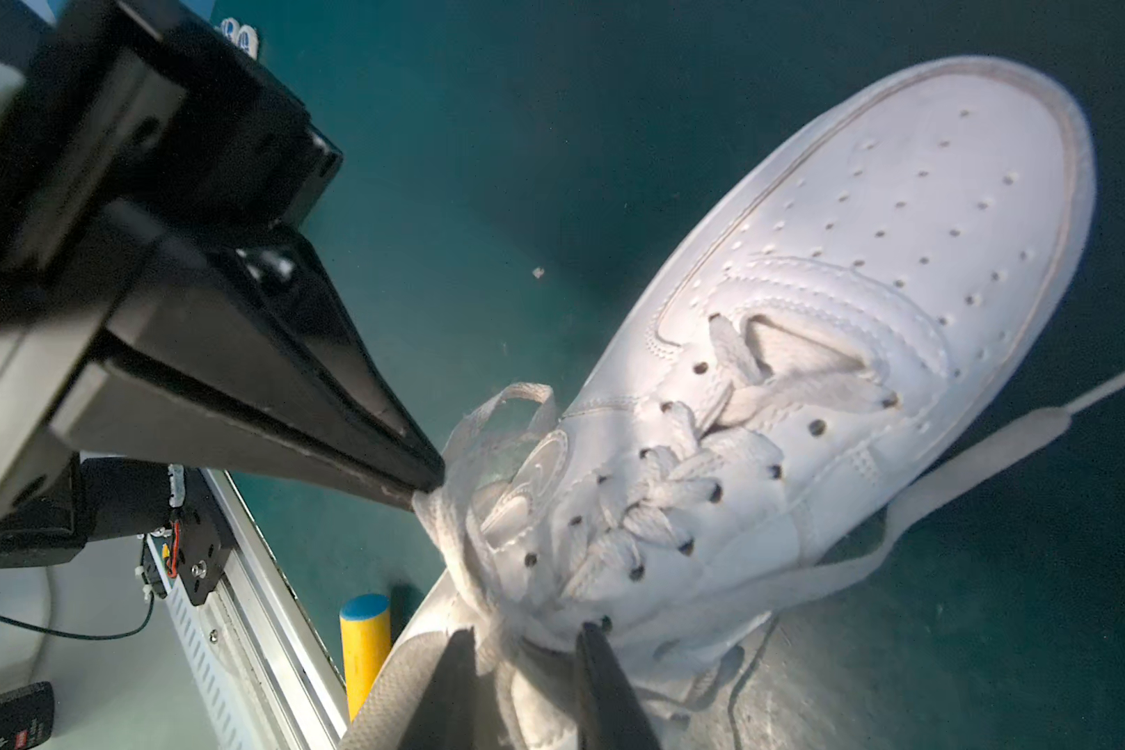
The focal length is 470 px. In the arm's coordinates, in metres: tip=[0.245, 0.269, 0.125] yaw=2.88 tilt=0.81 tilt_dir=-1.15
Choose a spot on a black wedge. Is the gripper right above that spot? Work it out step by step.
Black wedge: at (426, 484)
Where the gripper would land: (511, 649)
Offset right in the image ≈ -0.036 m
Offset up in the image ≈ 0.029 m
Image right, in the arm's axes = (cos(yaw), sin(yaw)) = (cos(2.88), sin(2.88)) = (-0.966, 0.259)
Image up, in the arm's axes = (-sin(yaw), cos(yaw)) = (-0.259, -0.966)
Move = offset right × image right + offset up × image up = -0.036 × (-0.966, 0.259) + 0.029 × (-0.259, -0.966) = (0.027, -0.037) m
Target = tip + move = (0.245, 0.269) + (0.027, -0.037) = (0.272, 0.232) m
Length of the move = √(0.027² + (-0.037)²) = 0.046 m
Lined up (within 0.02 m)? 0.046 ≥ 0.02, so no
